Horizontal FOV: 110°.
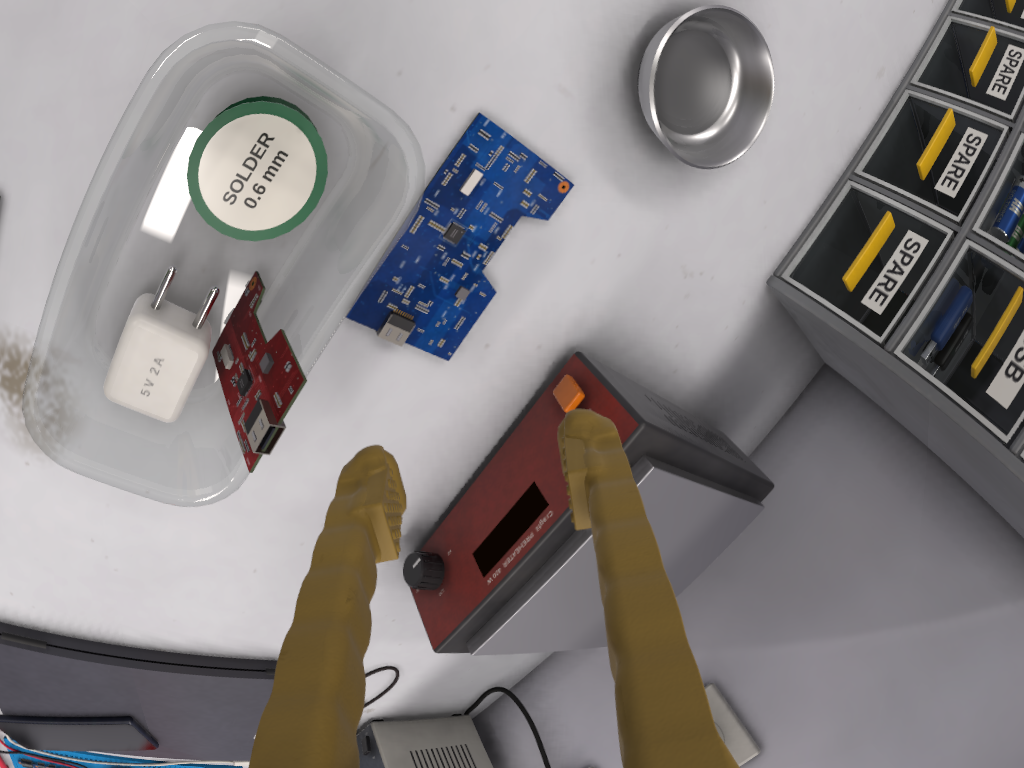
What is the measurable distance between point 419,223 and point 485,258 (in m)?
0.037

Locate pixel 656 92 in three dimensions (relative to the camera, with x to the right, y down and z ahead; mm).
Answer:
(66, -134, 213)

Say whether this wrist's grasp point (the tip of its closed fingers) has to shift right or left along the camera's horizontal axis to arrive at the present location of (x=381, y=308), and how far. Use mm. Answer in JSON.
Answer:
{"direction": "left", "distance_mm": 47}

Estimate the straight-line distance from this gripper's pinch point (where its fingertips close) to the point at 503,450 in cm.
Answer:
13.2

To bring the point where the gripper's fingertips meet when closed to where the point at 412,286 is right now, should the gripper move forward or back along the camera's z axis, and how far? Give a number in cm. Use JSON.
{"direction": "forward", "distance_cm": 5.7}

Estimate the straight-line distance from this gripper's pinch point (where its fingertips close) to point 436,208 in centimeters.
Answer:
10.9

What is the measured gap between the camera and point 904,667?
0.966 ft

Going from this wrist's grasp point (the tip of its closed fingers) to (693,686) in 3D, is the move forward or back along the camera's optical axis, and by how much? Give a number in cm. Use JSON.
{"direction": "back", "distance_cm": 11.1}

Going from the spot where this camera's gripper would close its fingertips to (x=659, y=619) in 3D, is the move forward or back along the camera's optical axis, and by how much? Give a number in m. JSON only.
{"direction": "back", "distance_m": 0.095}

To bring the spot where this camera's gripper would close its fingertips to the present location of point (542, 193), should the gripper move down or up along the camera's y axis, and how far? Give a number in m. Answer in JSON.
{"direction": "up", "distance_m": 0.112}

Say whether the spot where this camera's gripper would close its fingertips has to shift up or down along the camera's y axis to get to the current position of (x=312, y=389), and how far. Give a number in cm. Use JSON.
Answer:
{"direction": "up", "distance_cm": 2.4}

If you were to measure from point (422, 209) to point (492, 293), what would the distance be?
0.182 ft

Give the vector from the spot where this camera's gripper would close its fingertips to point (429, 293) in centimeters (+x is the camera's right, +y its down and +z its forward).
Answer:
(-2.7, -6.7, 6.3)

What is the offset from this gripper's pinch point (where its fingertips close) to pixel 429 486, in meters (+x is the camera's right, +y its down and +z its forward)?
(-0.039, 0.034, 0.138)

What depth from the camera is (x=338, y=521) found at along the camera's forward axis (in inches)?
5.15

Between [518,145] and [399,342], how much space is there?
0.102m

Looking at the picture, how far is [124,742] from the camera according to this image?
309mm

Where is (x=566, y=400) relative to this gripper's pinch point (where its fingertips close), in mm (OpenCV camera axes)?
(38, -19, 96)

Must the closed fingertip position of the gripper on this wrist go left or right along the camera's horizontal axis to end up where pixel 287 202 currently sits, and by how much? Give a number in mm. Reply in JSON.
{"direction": "left", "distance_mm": 65}

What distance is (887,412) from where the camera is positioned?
14.62 inches
